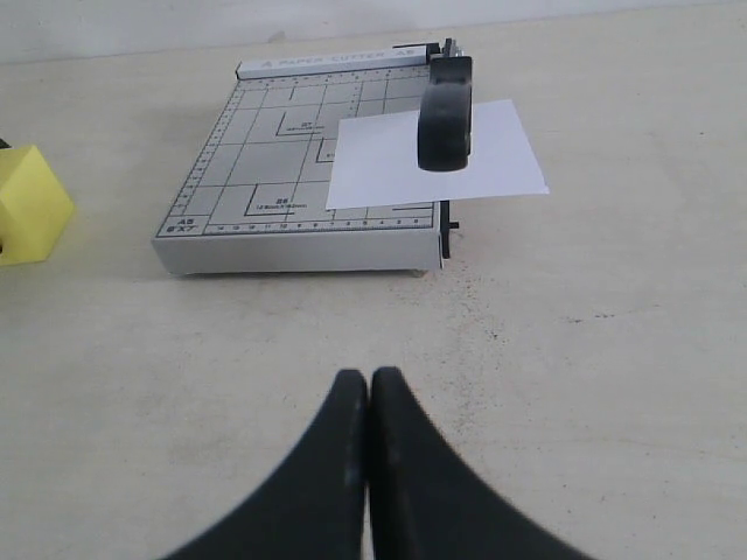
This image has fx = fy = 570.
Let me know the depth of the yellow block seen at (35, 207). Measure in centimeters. 40.9 cm
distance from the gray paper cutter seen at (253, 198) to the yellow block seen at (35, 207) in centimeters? 16.5 cm
